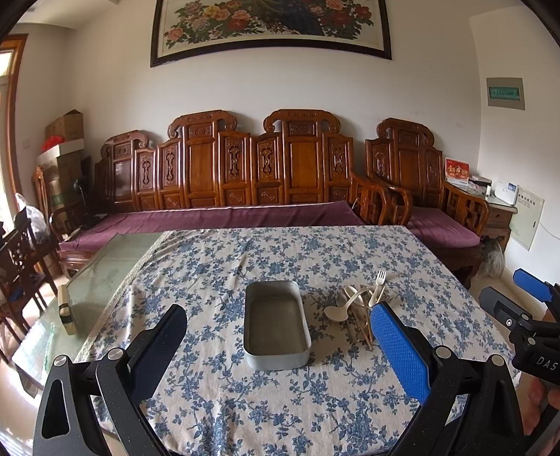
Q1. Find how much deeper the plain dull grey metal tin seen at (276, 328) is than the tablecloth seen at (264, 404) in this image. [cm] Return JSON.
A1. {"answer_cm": 17}

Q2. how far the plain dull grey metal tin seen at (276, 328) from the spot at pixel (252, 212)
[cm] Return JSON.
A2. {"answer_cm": 99}

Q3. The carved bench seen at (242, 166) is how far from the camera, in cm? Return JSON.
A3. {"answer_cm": 151}

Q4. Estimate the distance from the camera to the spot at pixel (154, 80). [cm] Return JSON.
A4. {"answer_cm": 131}

